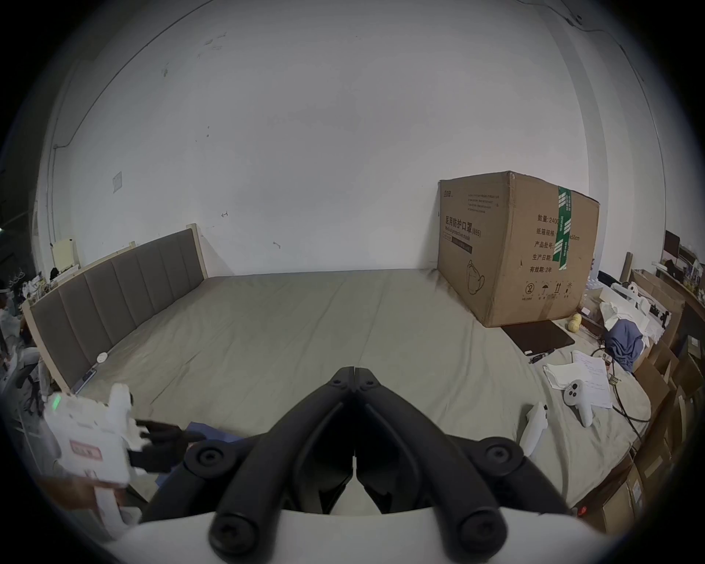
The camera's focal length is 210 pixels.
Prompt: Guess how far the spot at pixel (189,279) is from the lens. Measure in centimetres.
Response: 105.6 cm.

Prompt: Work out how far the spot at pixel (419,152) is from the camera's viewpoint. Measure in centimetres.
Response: 92.1 cm.

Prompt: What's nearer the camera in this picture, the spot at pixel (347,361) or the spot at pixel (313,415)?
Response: The spot at pixel (313,415).

